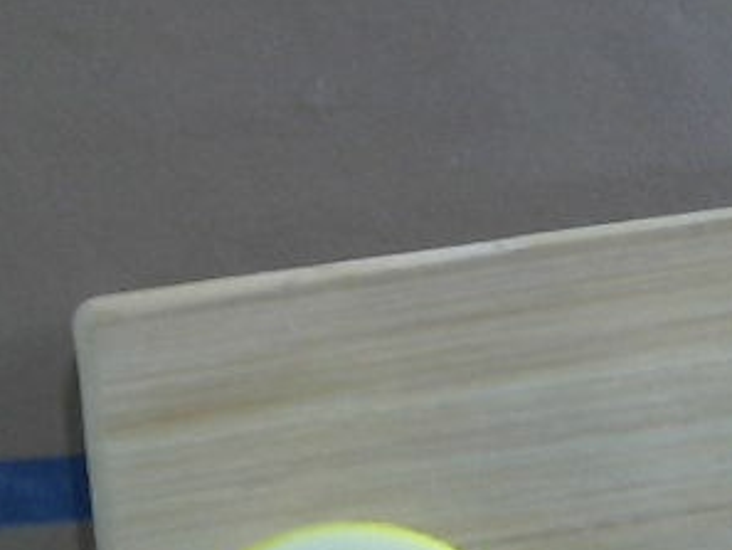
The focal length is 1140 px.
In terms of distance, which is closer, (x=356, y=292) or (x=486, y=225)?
(x=356, y=292)

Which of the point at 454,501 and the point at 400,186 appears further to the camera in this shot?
the point at 400,186

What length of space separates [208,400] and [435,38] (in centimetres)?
7.3

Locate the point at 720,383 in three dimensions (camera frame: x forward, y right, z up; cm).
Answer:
(17.6, 5.2, -1.6)

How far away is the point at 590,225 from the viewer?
0.179 metres

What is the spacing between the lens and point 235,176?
0.187m

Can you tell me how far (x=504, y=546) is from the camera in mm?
170

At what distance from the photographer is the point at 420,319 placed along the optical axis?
6.74 inches

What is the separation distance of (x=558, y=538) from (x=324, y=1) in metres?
0.093

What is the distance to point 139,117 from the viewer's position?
0.610 ft

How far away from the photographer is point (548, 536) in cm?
17.0

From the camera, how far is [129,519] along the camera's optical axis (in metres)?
0.164

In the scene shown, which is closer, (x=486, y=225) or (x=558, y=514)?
(x=558, y=514)

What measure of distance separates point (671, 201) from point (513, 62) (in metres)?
0.035

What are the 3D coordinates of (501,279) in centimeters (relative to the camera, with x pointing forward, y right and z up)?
(17.3, 2.0, -0.1)

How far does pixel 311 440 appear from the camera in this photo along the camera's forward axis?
16.8 centimetres

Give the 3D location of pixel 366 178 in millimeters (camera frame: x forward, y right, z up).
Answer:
(190, 0, 16)

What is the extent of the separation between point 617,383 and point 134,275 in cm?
7.6

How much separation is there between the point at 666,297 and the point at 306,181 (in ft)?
0.193

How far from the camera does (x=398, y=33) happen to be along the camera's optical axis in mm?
193

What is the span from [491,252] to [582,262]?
0.045 feet
